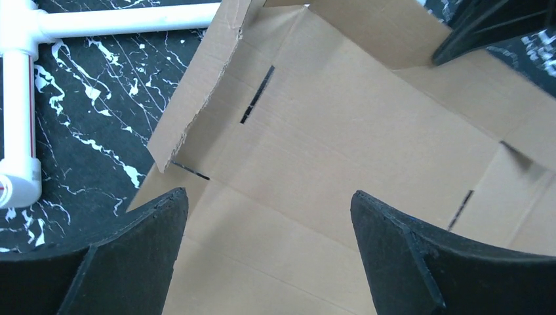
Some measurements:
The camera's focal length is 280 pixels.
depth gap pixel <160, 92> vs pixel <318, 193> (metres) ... 0.046
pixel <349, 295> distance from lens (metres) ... 0.303
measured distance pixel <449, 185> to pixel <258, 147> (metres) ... 0.212
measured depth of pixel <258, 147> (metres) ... 0.275
